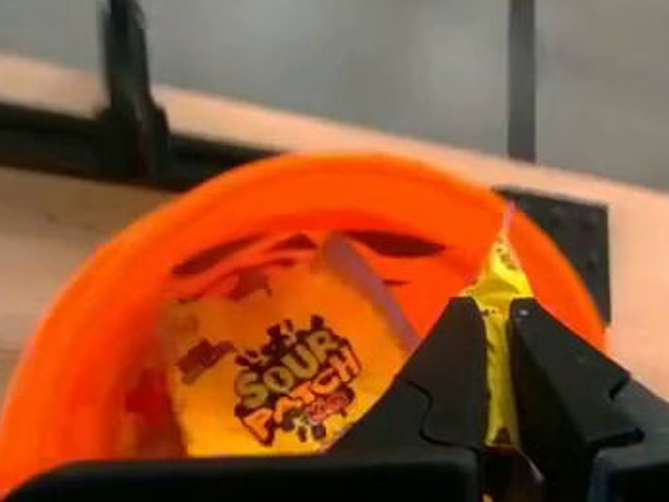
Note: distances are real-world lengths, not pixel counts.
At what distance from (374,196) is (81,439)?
3.57 inches

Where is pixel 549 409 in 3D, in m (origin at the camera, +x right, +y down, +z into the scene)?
(0.025, 0.019, 0.071)

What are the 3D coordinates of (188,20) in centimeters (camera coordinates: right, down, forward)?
(-26.8, -43.5, 121.1)

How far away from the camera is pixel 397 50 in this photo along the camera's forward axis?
1.319 meters

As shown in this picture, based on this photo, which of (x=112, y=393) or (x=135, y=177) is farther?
(x=135, y=177)

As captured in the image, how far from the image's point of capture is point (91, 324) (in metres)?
0.145

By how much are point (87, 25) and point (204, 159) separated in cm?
104.3

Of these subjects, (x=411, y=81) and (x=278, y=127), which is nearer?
(x=278, y=127)

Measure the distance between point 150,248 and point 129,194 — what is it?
0.121m

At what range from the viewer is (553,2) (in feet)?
4.833

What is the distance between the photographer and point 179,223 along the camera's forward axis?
15.3 cm

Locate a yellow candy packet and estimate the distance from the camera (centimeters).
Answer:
[501, 320], 9.5 centimeters

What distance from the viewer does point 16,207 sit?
0.831 feet

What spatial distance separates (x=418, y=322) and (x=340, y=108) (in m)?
1.103

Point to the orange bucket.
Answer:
(91, 378)

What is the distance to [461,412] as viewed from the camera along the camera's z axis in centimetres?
6.6

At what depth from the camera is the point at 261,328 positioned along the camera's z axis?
7.40 inches

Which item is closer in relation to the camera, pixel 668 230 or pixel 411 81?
pixel 668 230

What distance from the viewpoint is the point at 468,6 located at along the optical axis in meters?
1.395
